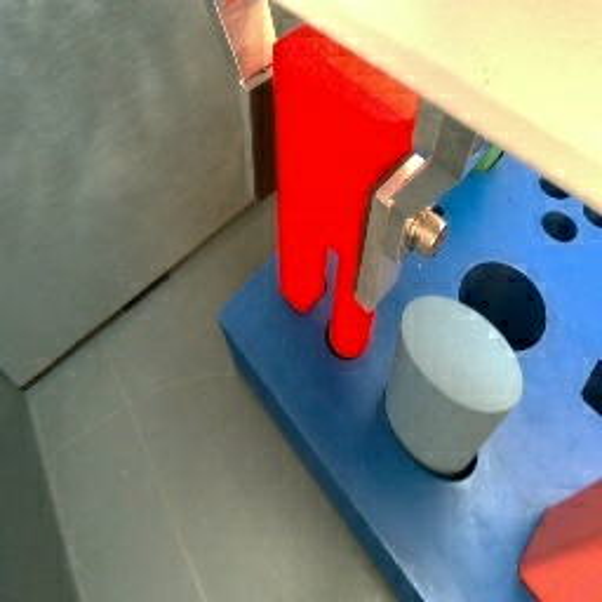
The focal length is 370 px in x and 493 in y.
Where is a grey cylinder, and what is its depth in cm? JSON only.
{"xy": [447, 382], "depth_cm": 12.3}
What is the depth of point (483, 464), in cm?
15.8
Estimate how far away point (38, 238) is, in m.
0.24
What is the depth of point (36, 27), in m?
0.23
